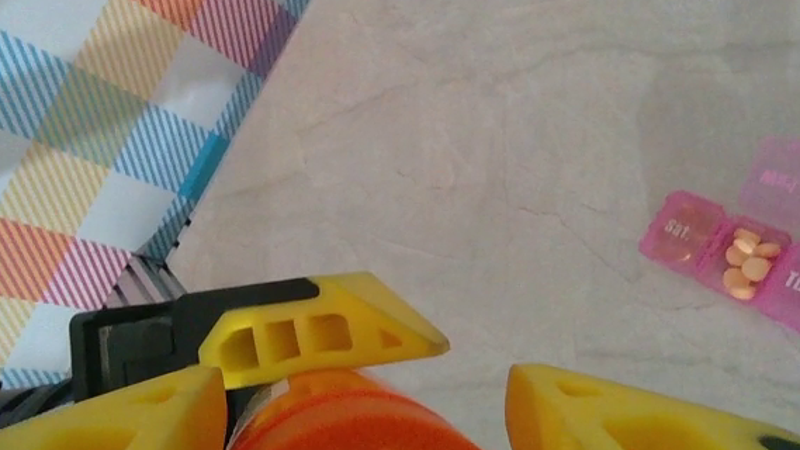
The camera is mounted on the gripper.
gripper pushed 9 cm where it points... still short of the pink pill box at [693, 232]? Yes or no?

Yes.

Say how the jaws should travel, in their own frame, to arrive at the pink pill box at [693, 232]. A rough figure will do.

17 cm to the right, 7 cm down and 17 cm forward.

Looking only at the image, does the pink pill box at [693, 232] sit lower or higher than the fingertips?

Higher.

